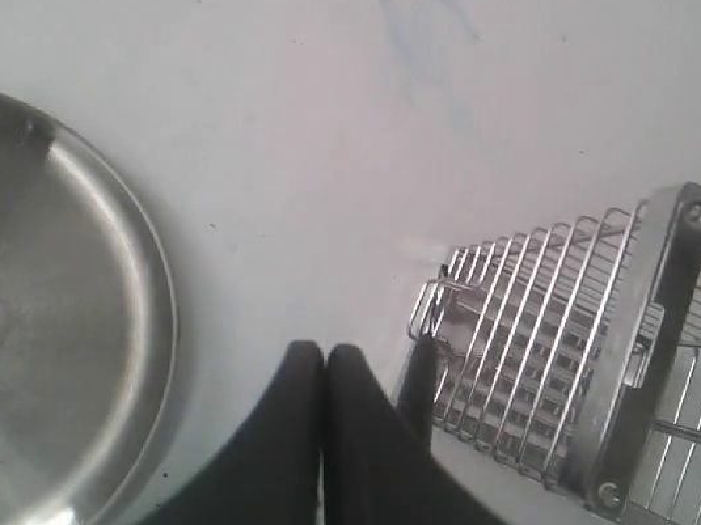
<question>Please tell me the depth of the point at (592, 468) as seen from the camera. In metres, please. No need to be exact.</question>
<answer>Roughly 0.18m.</answer>
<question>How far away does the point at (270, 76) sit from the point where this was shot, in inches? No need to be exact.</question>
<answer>Roughly 15in.</answer>
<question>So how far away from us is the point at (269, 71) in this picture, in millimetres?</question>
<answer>Roughly 372mm.</answer>
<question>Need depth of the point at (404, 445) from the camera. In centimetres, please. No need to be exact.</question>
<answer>Roughly 9cm.</answer>
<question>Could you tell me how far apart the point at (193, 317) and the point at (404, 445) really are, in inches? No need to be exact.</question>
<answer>Roughly 11in.</answer>
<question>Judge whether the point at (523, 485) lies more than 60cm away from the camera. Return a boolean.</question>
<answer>False</answer>
